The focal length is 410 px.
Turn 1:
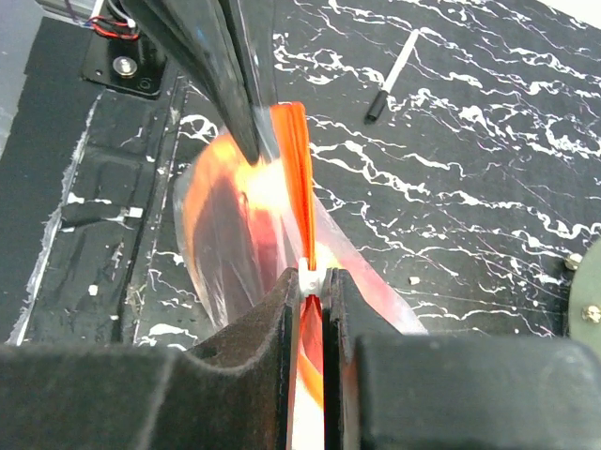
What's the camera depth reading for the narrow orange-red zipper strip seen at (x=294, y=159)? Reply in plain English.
141 mm, roughly.
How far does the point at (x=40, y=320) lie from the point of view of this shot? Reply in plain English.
I'd say 340 mm.
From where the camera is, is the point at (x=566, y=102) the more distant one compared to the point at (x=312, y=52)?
yes
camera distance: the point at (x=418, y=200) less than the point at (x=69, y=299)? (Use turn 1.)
no
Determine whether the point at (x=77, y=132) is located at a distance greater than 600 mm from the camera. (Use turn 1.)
no
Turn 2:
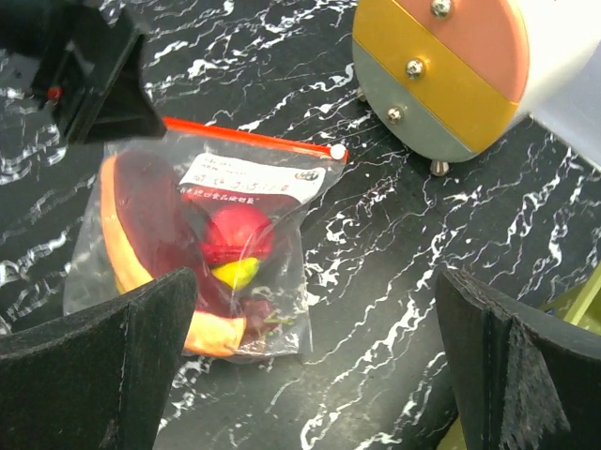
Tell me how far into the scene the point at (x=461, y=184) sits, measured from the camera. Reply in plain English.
The depth is 537 mm.
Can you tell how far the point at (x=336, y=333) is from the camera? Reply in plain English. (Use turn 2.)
Estimated at 437 mm.
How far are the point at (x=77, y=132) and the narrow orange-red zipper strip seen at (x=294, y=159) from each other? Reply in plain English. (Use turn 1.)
I'd say 318 mm.
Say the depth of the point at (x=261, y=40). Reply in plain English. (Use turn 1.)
About 123 mm.
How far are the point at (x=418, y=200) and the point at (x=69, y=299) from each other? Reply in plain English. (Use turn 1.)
Straight line: 359 mm.
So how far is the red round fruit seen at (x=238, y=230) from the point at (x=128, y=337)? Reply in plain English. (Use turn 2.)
It comes to 299 mm.
